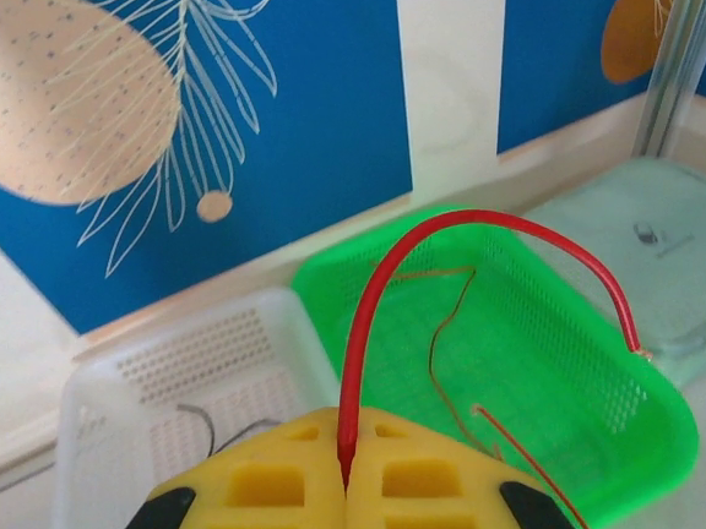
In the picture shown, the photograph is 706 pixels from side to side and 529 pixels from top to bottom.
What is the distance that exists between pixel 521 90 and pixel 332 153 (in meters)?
0.247

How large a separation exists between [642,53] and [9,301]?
0.788 metres

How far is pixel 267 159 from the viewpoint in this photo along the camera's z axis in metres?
0.483

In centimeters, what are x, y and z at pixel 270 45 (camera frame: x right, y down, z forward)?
(-7.3, -19.2, 41.6)

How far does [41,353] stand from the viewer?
0.501 m

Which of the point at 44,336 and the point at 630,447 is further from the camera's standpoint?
the point at 44,336

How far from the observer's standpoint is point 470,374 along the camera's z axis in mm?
548

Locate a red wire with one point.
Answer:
(461, 216)

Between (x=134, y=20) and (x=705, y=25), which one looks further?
(x=705, y=25)

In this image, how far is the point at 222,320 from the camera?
1.775ft

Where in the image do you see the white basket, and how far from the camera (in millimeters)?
(193, 360), 554 millimeters

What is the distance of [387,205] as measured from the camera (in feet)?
1.948

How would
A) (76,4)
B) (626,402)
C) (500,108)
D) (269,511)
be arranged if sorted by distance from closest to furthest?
(269,511)
(76,4)
(626,402)
(500,108)

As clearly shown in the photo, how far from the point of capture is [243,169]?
0.478 metres

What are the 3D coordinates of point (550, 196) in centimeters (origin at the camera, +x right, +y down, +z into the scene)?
(29.6, -10.2, 72.4)

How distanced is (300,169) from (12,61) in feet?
0.856

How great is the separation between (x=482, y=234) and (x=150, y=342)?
1.323 ft

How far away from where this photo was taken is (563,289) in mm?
496

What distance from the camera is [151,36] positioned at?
1.215 feet
